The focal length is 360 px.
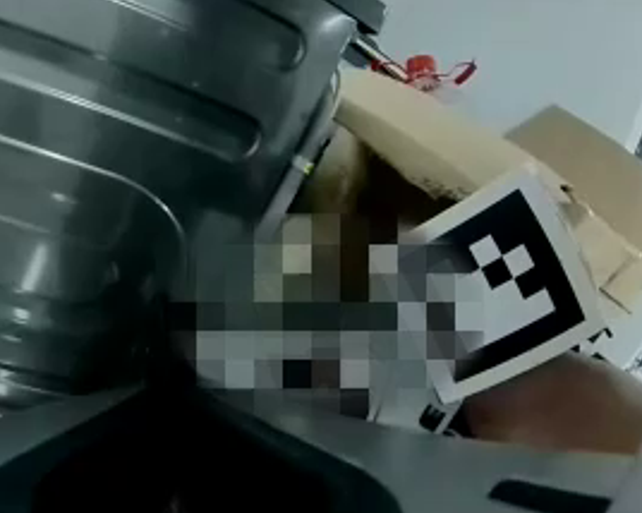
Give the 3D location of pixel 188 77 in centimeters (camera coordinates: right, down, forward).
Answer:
(-10.6, -15.4, 27.1)

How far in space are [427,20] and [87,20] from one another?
1.82m

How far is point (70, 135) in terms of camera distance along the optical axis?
9.67 inches

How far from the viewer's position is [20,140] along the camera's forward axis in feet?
0.74

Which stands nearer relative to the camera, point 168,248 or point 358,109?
point 168,248

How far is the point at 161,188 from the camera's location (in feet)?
1.03

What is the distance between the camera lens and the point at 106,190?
0.29 m

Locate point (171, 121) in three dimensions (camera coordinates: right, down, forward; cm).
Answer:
(-12.7, -12.1, 28.5)

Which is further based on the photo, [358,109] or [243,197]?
[358,109]

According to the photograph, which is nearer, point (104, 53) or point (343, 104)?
point (104, 53)

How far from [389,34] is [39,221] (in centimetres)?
200.4

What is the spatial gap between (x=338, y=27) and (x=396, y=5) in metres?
1.89

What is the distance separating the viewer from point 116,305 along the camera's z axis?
0.37 meters

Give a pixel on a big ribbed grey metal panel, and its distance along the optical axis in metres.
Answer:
(56, 116), 0.231 metres

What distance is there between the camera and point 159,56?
0.817 feet

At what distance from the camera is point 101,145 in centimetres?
26.4

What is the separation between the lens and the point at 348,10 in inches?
12.09

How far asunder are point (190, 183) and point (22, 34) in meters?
0.20
